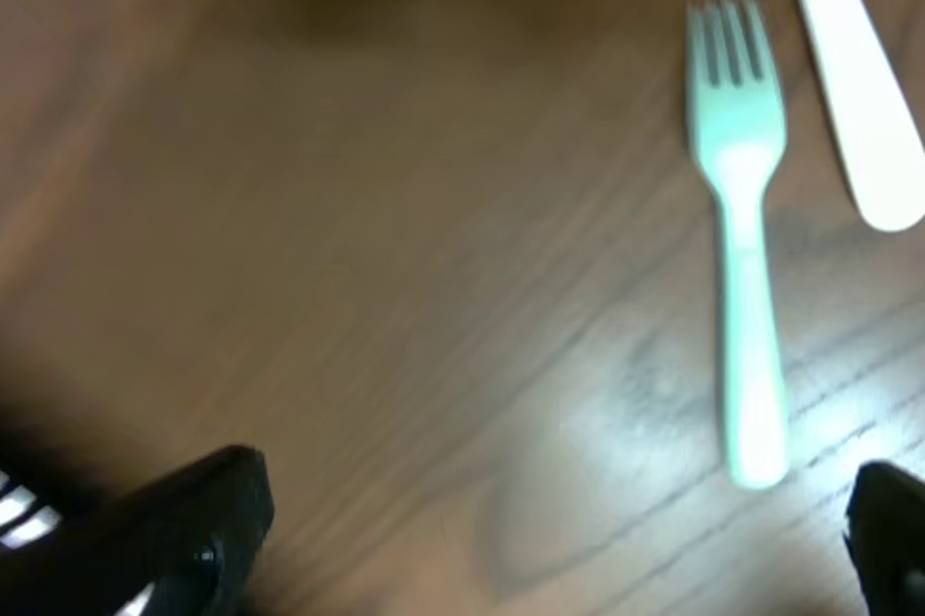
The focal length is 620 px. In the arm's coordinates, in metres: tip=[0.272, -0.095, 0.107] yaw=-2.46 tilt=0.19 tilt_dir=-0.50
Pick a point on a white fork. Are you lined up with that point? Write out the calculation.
White fork: pixel (735, 101)
Where the gripper would land: (581, 292)
Gap right in the image ≈ 0.045 m
Gap up in the image ≈ 0.062 m
Image right, in the arm's axes = (cos(yaw), sin(yaw)) = (cos(-2.46), sin(-2.46)) = (-0.777, -0.630)
Image up, in the arm's axes = (-sin(yaw), cos(yaw)) = (0.630, -0.777)
Move = gap right × image right + gap up × image up = 0.045 × (-0.777, -0.630) + 0.062 × (0.630, -0.777) = (0.004, -0.077) m
New position = tip + move = (0.272, -0.095) + (0.004, -0.077) = (0.276, -0.172) m
Length of the move = √(0.004² + (-0.077)²) = 0.077 m
Lined up (within 0.02 m)? 0.077 ≥ 0.02, so no
